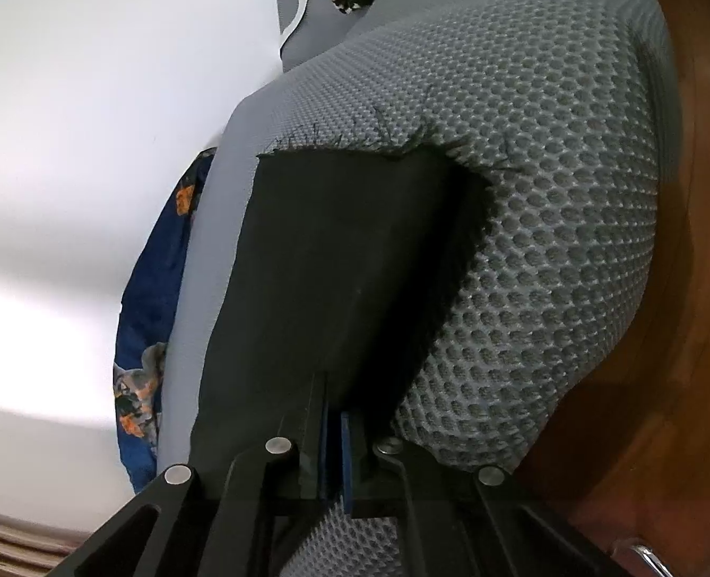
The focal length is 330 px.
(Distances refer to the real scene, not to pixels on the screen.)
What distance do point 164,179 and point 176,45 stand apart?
0.283 meters

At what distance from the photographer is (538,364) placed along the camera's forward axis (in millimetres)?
77

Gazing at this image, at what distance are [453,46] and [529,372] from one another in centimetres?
13.6

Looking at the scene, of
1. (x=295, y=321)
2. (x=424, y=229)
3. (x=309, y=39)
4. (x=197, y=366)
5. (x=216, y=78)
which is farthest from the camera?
(x=216, y=78)

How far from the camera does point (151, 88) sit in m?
0.450

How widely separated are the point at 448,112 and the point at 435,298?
73 millimetres

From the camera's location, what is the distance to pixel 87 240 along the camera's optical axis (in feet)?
1.629

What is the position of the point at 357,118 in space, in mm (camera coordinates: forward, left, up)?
(160, -3, 92)

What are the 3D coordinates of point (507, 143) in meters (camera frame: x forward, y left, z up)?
(0.088, -0.049, 0.046)

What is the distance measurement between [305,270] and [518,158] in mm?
106

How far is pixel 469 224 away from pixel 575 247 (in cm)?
3.6

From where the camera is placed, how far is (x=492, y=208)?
91mm

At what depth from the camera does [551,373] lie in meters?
0.077

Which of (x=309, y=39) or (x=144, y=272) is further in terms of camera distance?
(x=144, y=272)

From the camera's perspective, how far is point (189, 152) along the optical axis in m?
0.547

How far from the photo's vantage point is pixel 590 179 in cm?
6.5

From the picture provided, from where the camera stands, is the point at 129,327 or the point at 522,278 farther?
the point at 129,327

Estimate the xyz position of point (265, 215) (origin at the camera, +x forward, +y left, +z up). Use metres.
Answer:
(0.206, 0.058, 0.048)

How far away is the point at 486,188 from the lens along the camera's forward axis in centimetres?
9.4

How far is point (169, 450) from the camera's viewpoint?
1.662ft

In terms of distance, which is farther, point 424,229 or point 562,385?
point 424,229

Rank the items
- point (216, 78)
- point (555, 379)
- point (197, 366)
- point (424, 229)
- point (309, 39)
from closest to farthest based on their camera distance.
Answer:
point (555, 379)
point (424, 229)
point (197, 366)
point (309, 39)
point (216, 78)

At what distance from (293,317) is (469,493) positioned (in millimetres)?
115
